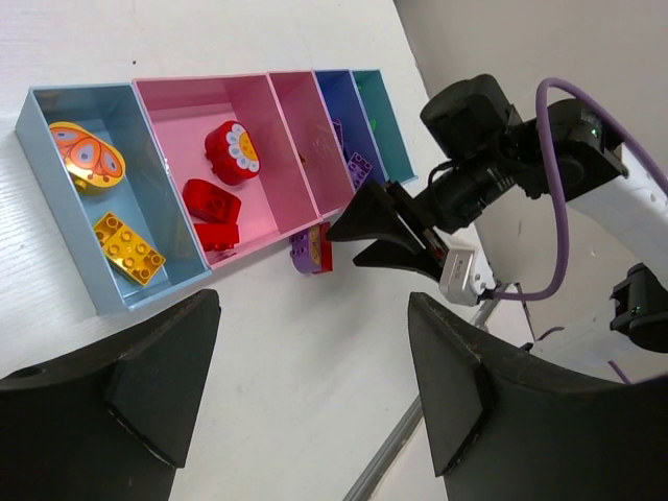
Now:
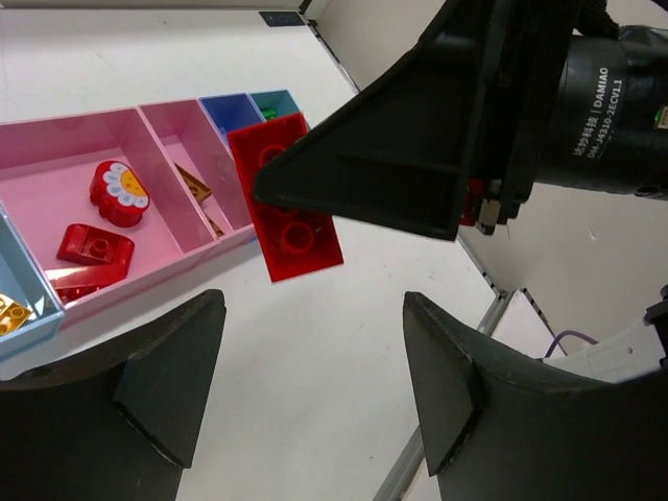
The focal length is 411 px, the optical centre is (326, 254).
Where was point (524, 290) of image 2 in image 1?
[517, 284]
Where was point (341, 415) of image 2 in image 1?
[374, 376]
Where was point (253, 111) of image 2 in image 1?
[351, 87]
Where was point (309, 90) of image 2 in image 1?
[382, 62]
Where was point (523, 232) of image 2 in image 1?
[533, 235]
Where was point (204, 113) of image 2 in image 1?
[316, 85]
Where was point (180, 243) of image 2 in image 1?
[274, 210]
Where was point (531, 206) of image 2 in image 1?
[548, 214]
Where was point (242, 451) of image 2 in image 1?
[304, 397]
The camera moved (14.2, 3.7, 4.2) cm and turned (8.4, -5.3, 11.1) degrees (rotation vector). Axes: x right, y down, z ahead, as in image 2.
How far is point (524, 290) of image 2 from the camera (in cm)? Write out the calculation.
In image 1: (517, 284)
Lens distortion: small
Corrected for the turn = (517, 284) rotated by (-8.4, 5.3, -11.1) degrees = (577, 304)
Parallax in x = 577 − 524 = 53 px
Pixels from centre = 577 − 326 = 251 px
Depth = (focal length × move right − pixels from centre × move ahead) / parallax = (411 × 14.2 − 251 × 4.2) / 53 = (5836.2 − 1054.2) / 53 = 4782 / 53 = 90.2 cm
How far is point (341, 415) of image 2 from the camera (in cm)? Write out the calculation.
In image 1: (374, 376)
Lens distortion: small
Corrected for the turn = (374, 376) rotated by (-8.4, 5.3, -11.1) degrees = (447, 431)
Parallax in x = 447 − 341 = 106 px
Pixels from centre = 447 − 326 = 121 px
Depth = (focal length × move right − pixels from centre × move ahead) / parallax = (411 × 14.2 − 121 × 4.2) / 106 = (5836.2 − 508.2) / 106 = 5328 / 106 = 50.3 cm
